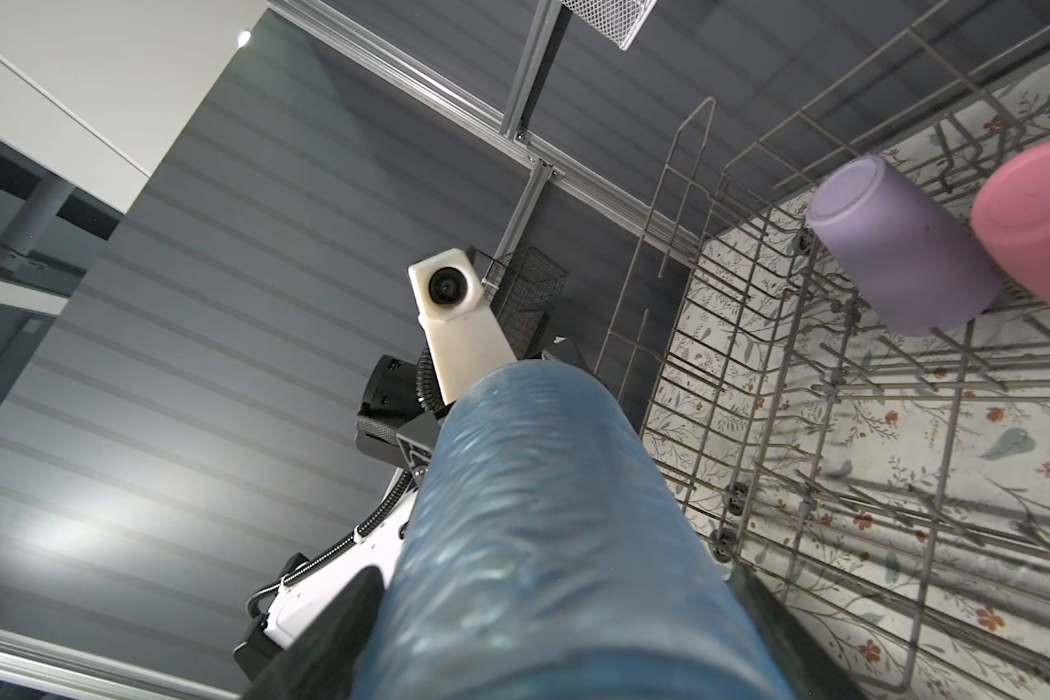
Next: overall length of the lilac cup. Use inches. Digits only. 5.7
